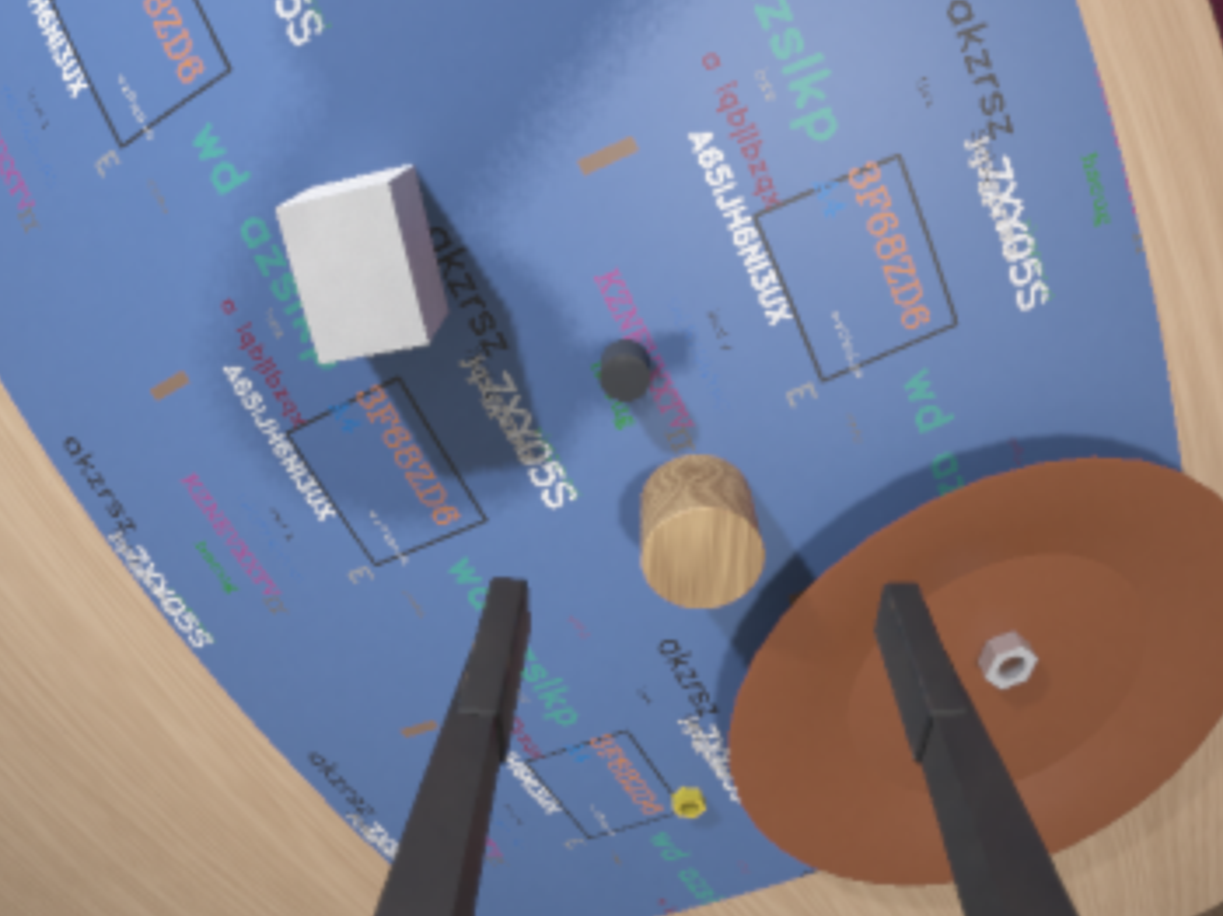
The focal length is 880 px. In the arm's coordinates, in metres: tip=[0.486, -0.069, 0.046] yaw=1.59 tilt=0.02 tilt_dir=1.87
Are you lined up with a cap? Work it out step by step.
Cap: pixel (623, 372)
Spot straight below the gripper: (673, 323)
Error right in the picture ≈ -0.014 m
Error up in the picture ≈ -0.011 m
Picture right, in the arm's axes = (cos(yaw), sin(yaw)) = (cos(1.59), sin(1.59)) = (-0.019, 1.000)
Picture up, in the arm's axes = (-sin(yaw), cos(yaw)) = (-1.000, -0.019)
Move = error right × picture right + error up × picture up = -0.014 × (-0.019, 1.000) + (-0.011) × (-1.000, -0.019) = (0.011, -0.014) m
Target = tip + move = (0.486, -0.069) + (0.011, -0.014) = (0.497, -0.083) m
Distance to move = √(0.011² + (-0.014)²) = 0.018 m
Lined up (within 0.02 m)? 0.018 < 0.02, so yes
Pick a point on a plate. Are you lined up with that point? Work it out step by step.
Plate: pixel (990, 564)
Spot straight below the gripper: (673, 323)
Error right in the picture ≈ 0.120 m
Error up in the picture ≈ -0.088 m
Picture right, in the arm's axes = (cos(yaw), sin(yaw)) = (cos(1.59), sin(1.59)) = (-0.019, 1.000)
Picture up, in the arm's axes = (-sin(yaw), cos(yaw)) = (-1.000, -0.019)
Move = error right × picture right + error up × picture up = 0.120 × (-0.019, 1.000) + (-0.088) × (-1.000, -0.019) = (0.086, 0.122) m
Target = tip + move = (0.486, -0.069) + (0.086, 0.122) = (0.572, 0.053) m
Distance to move = √(0.086² + 0.122²) = 0.149 m
Lined up (within 0.02 m)? 0.149 ≥ 0.02, so no
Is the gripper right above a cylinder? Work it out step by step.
Cylinder: pixel (700, 533)
Spot straight below the gripper: (673, 323)
Error right in the picture ≈ 0.009 m
Error up in the picture ≈ -0.053 m
Picture right, in the arm's axes = (cos(yaw), sin(yaw)) = (cos(1.59), sin(1.59)) = (-0.019, 1.000)
Picture up, in the arm's axes = (-sin(yaw), cos(yaw)) = (-1.000, -0.019)
Move = error right × picture right + error up × picture up = 0.009 × (-0.019, 1.000) + (-0.053) × (-1.000, -0.019) = (0.053, 0.010) m
Target = tip + move = (0.486, -0.069) + (0.053, 0.010) = (0.539, -0.059) m
Distance to move = √(0.053² + 0.010²) = 0.054 m
Lined up (within 0.02 m)? 0.054 ≥ 0.02, so no
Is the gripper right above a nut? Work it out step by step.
Nut: pixel (1011, 666)
Spot straight below the gripper: (673, 323)
Error right in the picture ≈ 0.140 m
Error up in the picture ≈ -0.137 m
Picture right, in the arm's axes = (cos(yaw), sin(yaw)) = (cos(1.59), sin(1.59)) = (-0.019, 1.000)
Picture up, in the arm's axes = (-sin(yaw), cos(yaw)) = (-1.000, -0.019)
Move = error right × picture right + error up × picture up = 0.140 × (-0.019, 1.000) + (-0.137) × (-1.000, -0.019) = (0.134, 0.143) m
Target = tip + move = (0.486, -0.069) + (0.134, 0.143) = (0.620, 0.074) m
Distance to move = √(0.134² + 0.143²) = 0.196 m
Lined up (within 0.02 m)? 0.196 ≥ 0.02, so no
